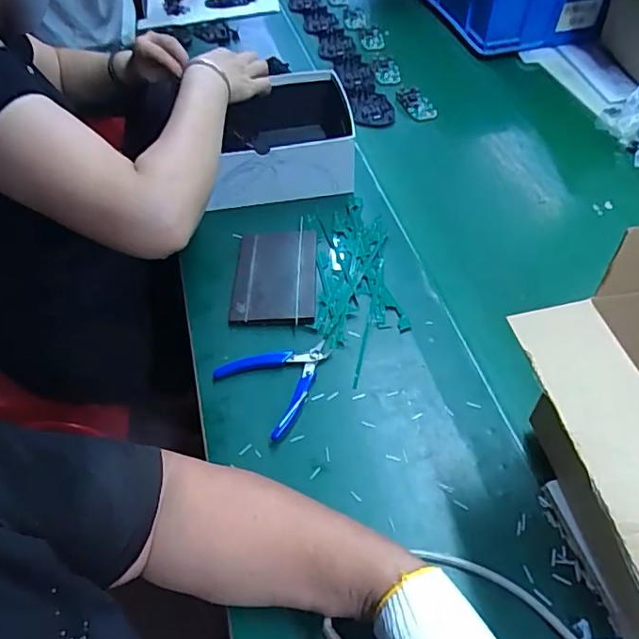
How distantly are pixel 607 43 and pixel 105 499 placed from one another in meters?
1.118

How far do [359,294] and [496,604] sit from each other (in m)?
0.349

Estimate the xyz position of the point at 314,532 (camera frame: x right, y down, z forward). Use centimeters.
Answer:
(-0.4, 16.0, 40.2)

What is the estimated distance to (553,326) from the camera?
0.400 meters

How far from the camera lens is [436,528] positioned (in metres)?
0.480

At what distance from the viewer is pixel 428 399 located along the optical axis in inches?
21.87

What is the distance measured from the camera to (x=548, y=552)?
0.465 m

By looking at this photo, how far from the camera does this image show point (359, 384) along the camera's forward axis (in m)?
0.571

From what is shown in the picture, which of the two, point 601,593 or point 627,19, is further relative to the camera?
point 627,19

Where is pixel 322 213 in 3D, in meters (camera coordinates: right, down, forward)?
(0.003, -0.142, 0.734)

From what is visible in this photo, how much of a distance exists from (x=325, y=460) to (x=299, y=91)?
56.5 cm

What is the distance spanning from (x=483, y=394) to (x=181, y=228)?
1.125ft

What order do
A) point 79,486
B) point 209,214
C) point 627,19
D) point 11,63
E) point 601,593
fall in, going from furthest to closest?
point 627,19 → point 209,214 → point 11,63 → point 601,593 → point 79,486

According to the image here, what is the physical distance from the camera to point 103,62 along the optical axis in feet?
2.581

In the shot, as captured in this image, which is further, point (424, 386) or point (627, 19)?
point (627, 19)

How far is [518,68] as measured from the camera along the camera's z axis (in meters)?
1.057

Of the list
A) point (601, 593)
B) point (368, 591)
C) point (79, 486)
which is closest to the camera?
point (79, 486)

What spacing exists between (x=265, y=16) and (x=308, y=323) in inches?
32.51

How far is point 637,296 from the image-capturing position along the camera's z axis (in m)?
0.424

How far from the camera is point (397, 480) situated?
1.654 feet

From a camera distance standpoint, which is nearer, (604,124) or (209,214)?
(209,214)

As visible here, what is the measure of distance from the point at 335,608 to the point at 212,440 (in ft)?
0.672

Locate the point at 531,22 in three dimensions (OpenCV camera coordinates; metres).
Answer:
(0.391, -0.551, 1.045)
